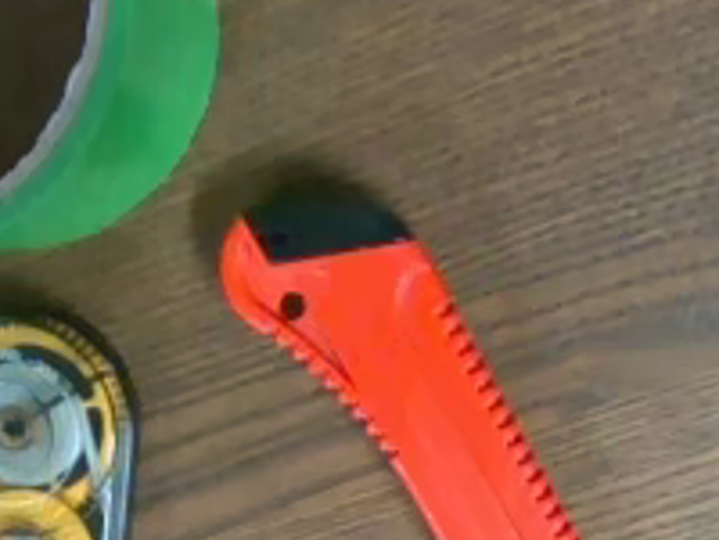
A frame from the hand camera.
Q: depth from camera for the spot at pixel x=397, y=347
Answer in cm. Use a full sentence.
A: The depth of the spot at pixel x=397, y=347 is 22.2 centimeters.
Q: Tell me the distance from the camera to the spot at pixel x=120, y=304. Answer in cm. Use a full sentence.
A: The spot at pixel x=120, y=304 has a depth from the camera of 24.6 centimeters.
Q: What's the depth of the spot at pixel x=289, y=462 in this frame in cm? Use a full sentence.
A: The spot at pixel x=289, y=462 lies at roughly 24.2 centimeters from the camera.
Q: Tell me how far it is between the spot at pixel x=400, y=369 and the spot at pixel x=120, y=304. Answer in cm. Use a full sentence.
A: The actual distance between the spot at pixel x=400, y=369 and the spot at pixel x=120, y=304 is close to 6.3 centimeters.
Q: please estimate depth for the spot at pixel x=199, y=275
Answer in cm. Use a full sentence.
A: The camera is separated from the spot at pixel x=199, y=275 by 24.3 centimeters.
